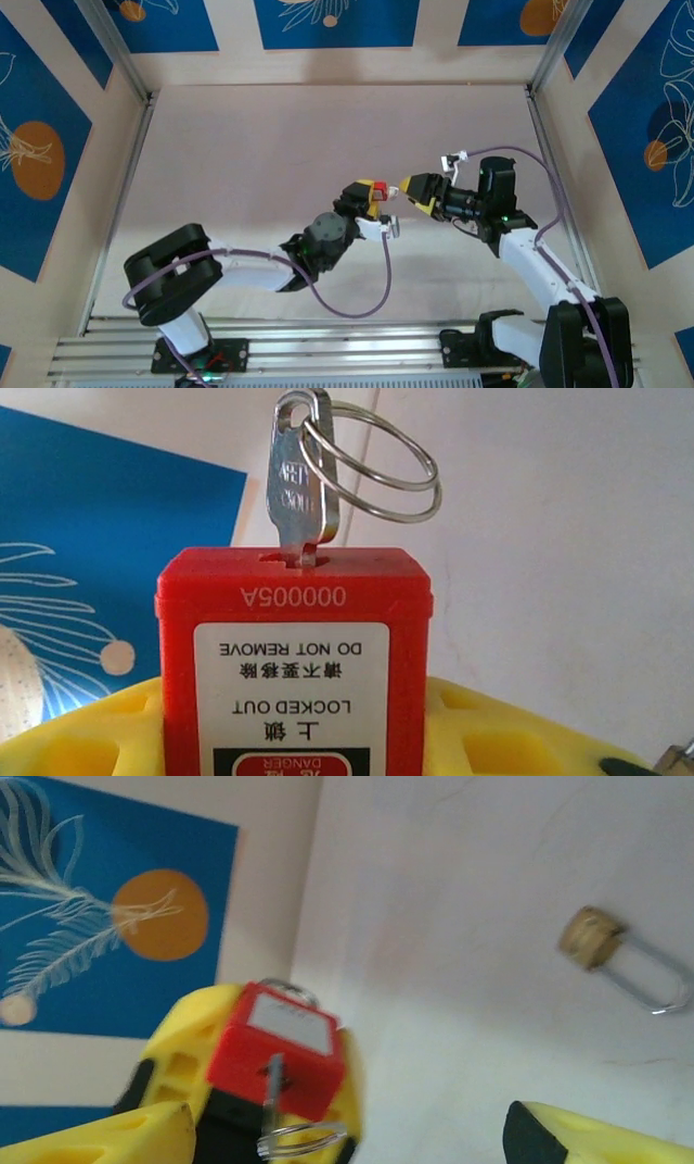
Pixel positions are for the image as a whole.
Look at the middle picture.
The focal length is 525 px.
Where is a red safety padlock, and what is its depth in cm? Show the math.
Pixel: (294, 689)
Edges: (162, 689), (424, 689)
Size in pixels = 424 - 162 = 262 px
Real size ≈ 3.6 cm
Depth = focal length * real size / size in pixels = 525 * 3.6 / 262 = 7.2 cm
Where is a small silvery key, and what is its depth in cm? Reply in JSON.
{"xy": [297, 482], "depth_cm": 7.9}
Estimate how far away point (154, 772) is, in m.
0.06
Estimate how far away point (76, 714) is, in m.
0.08
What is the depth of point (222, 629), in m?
0.07
